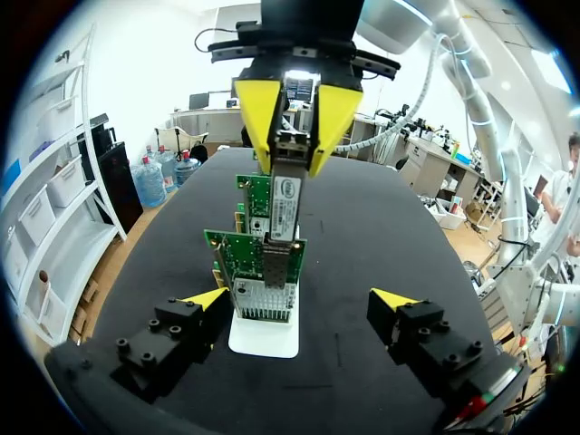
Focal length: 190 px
Q: Does the white label at pixel (286, 188) measure wider than 0.03m across?
A: No.
